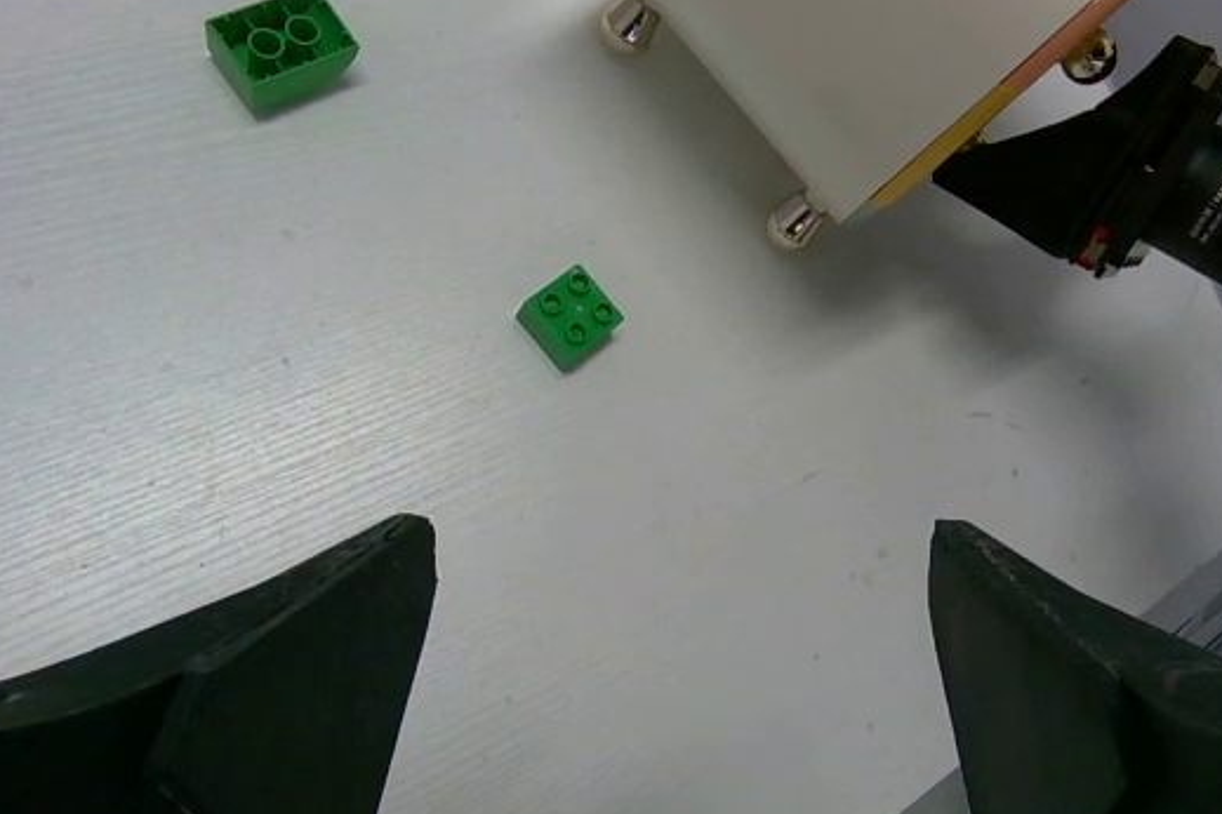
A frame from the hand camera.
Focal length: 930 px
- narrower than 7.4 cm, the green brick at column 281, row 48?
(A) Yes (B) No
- (A) Yes
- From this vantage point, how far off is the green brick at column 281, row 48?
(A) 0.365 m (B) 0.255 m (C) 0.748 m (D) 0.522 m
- (A) 0.365 m
